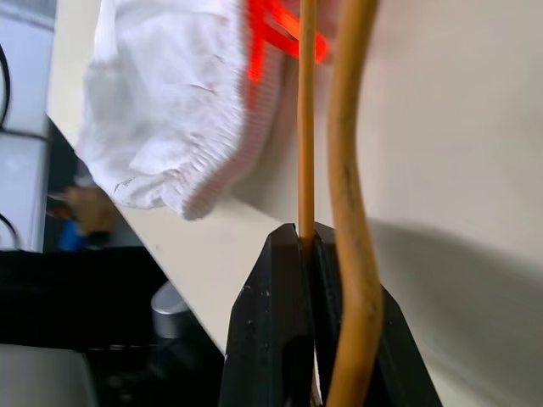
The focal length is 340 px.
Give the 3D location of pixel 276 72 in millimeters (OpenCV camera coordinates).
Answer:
(3, -49, 126)

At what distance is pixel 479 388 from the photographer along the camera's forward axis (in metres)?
0.09

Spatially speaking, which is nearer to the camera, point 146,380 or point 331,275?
point 331,275

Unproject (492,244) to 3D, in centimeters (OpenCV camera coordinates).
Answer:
(5.8, 1.1, 8.5)

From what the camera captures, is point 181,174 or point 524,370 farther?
point 181,174

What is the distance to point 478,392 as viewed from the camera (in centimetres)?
8.7

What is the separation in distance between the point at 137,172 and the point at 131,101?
5.2 centimetres

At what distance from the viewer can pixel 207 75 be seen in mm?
133

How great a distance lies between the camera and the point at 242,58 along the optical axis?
11.8cm

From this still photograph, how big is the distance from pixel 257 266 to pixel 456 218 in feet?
0.19

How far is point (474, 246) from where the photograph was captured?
0.288ft

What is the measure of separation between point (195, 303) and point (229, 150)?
0.10 m

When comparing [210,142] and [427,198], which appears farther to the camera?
[210,142]

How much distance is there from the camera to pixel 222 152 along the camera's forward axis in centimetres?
13.2

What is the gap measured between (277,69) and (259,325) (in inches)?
3.84

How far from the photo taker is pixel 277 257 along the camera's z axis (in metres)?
0.07

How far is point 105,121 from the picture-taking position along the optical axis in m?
0.21
